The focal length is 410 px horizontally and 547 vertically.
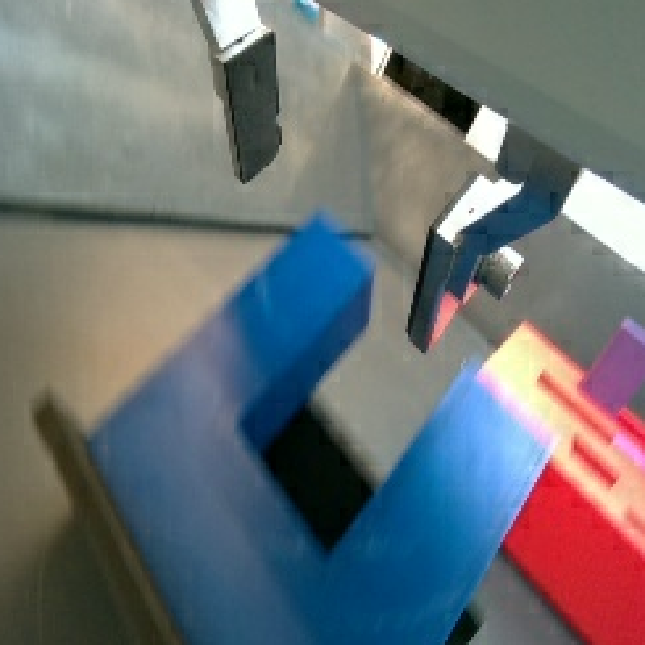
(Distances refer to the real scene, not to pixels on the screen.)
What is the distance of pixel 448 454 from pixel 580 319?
0.443 meters

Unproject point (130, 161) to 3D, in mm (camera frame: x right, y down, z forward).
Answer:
(-136, -85, 285)

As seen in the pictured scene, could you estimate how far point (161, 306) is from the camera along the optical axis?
238 millimetres

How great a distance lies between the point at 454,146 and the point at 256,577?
0.523 meters

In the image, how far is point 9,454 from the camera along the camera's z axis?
0.456 ft

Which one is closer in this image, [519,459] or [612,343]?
[519,459]

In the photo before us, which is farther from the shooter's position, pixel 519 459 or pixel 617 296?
pixel 617 296

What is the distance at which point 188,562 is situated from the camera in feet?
0.347

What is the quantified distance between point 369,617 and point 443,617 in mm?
18

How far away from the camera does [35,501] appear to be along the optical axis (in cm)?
13.3

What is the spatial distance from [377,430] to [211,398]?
161 mm

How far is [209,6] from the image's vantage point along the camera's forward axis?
129mm

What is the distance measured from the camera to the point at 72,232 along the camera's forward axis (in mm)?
241

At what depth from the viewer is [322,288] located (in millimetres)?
143

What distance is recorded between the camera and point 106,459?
0.118 m

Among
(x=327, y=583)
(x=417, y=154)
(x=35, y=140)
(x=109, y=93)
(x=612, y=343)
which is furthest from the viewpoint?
(x=417, y=154)

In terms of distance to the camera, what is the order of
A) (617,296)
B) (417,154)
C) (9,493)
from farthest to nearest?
(417,154), (617,296), (9,493)

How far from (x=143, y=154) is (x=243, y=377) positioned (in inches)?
8.75

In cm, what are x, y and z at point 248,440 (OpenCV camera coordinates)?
(-2.4, 2.9, 13.4)

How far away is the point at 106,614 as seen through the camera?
12.3 cm

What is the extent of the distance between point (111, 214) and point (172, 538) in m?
0.215

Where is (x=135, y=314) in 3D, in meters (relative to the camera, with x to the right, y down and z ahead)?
(-0.103, -0.003, 0.222)

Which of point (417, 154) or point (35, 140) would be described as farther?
point (417, 154)
